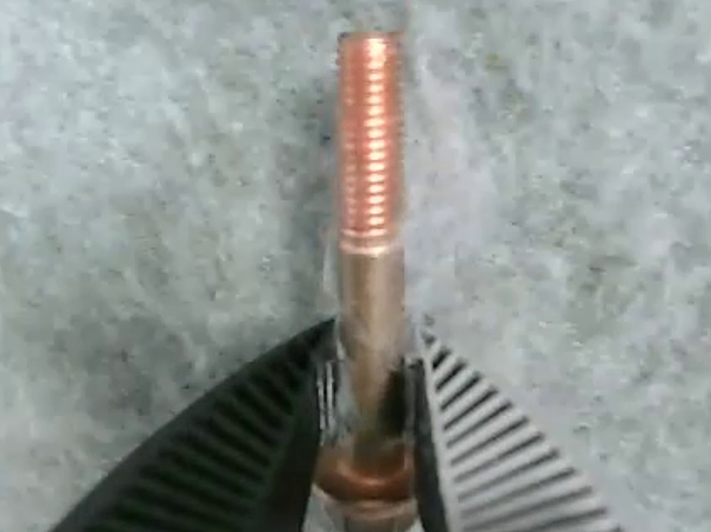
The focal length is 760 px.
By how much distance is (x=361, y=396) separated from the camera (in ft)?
0.38

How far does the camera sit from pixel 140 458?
0.310 feet

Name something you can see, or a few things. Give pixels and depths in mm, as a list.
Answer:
- bolt (369, 162): 108 mm

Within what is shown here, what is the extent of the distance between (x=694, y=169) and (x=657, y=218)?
1.1 cm

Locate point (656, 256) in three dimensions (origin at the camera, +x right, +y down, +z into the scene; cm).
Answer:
(5.5, -0.2, 13.8)

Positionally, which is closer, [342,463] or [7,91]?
[342,463]

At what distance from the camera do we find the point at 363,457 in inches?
4.73

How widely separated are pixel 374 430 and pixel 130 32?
0.08 m

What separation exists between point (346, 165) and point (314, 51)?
0.111ft

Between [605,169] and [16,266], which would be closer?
[605,169]

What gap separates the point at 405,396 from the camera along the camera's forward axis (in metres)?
0.12

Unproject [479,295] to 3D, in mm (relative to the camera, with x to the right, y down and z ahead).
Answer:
(24, 6, 148)

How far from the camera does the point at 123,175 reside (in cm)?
15.2

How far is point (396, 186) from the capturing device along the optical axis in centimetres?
11.2

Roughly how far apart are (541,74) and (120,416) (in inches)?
4.82

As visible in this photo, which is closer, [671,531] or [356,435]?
[356,435]

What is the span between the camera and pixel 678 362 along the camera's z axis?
147 millimetres

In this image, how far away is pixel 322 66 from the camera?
0.13 meters
